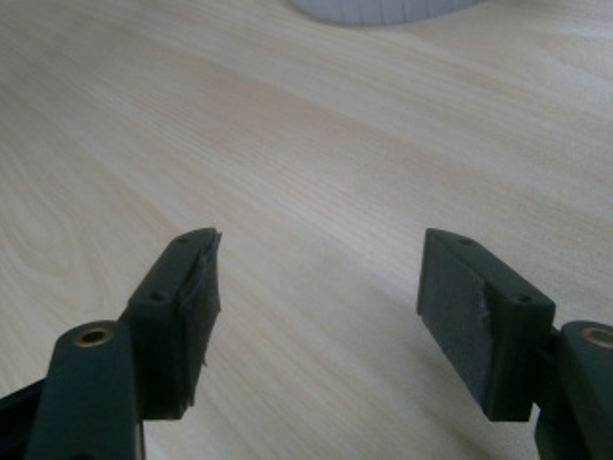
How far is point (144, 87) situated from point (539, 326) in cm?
23.2

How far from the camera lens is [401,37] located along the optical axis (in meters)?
0.193

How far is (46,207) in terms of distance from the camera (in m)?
0.211

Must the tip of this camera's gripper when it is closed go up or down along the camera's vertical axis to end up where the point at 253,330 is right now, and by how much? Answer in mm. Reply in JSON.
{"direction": "down", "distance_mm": 29}

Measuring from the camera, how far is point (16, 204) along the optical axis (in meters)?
0.220

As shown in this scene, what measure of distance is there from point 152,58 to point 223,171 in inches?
4.42

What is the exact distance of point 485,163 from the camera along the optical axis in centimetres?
15.2

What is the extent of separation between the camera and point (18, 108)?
0.876ft

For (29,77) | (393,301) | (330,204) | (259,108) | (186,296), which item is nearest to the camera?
(186,296)

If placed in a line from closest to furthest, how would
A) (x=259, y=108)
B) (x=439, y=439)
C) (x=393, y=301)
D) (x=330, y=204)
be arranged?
1. (x=439, y=439)
2. (x=393, y=301)
3. (x=330, y=204)
4. (x=259, y=108)

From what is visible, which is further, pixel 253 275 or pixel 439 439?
pixel 253 275

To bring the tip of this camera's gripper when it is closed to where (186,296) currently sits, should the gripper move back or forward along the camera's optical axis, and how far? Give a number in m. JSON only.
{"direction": "back", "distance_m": 0.039}

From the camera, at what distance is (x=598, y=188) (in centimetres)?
13.7

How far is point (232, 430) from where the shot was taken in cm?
13.3

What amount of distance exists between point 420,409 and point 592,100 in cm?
12.2

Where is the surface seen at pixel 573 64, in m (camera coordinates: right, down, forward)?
(0.099, -0.062, 0.160)

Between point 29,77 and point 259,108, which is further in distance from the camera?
point 29,77

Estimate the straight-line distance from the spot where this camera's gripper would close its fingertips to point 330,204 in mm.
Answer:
53

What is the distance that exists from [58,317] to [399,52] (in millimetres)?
191

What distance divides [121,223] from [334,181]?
10.2 cm

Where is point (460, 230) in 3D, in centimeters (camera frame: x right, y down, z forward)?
(5.2, 0.0, 14.3)

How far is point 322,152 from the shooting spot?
0.175m

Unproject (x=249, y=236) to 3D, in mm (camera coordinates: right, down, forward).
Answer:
(-23, 3, 166)

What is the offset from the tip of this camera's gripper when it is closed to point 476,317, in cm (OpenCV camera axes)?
(3.0, 1.0, -3.2)

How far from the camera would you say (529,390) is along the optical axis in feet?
0.245
